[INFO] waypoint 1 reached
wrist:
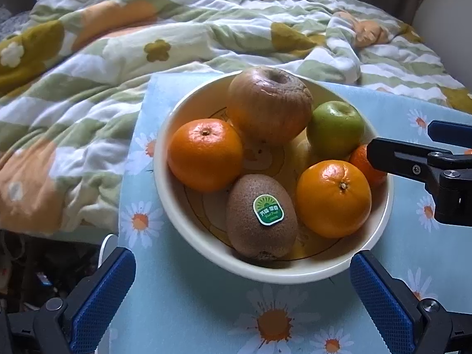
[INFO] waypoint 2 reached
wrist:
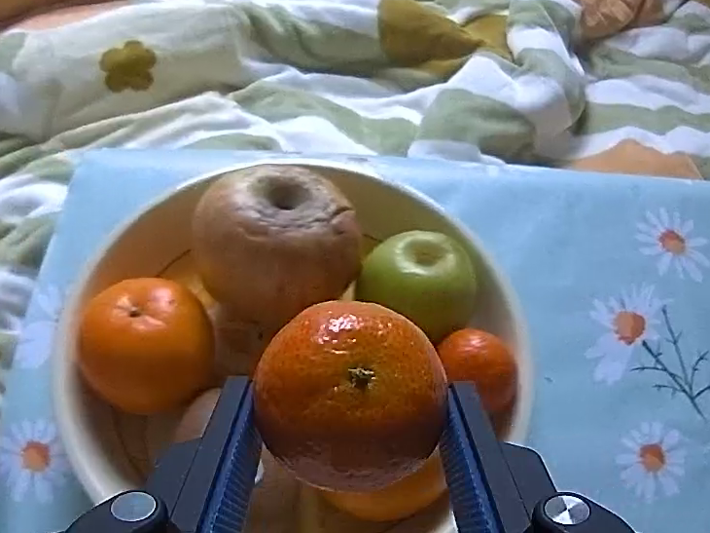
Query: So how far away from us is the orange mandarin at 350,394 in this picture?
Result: 4 inches
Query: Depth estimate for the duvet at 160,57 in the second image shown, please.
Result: 25 inches
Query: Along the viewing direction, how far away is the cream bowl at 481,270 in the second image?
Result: 10 inches
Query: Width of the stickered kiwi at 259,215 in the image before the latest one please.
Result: 2 inches
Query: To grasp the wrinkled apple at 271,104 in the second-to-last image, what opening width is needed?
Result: 3 inches
